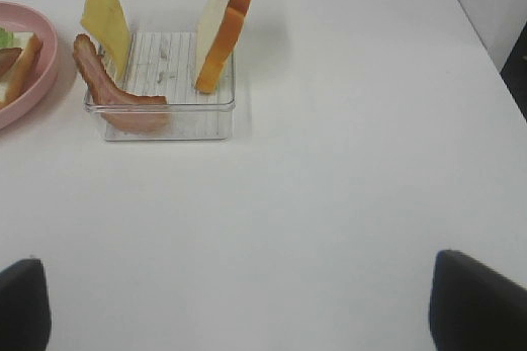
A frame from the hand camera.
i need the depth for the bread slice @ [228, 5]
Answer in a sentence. From the lens, the bread slice @ [228, 5] is about 44 centimetres away.
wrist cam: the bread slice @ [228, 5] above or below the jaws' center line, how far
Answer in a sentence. In the gripper frame, the vertical correction needed to align with the bread slice @ [228, 5] is 4 centimetres up.
